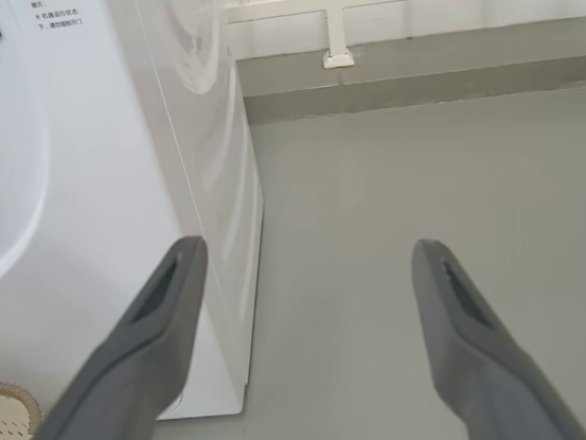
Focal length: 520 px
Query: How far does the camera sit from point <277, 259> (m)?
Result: The camera is separated from point <277, 259> by 0.757 m.
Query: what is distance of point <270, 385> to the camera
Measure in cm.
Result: Point <270, 385> is at a depth of 60.3 cm.
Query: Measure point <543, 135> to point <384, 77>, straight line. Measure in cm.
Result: The straight-line distance between point <543, 135> and point <384, 77> is 31.1 cm.
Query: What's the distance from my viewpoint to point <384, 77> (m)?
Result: The camera is separated from point <384, 77> by 1.021 m.
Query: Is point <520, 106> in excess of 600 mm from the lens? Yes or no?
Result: yes
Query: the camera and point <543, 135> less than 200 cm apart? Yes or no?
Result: yes
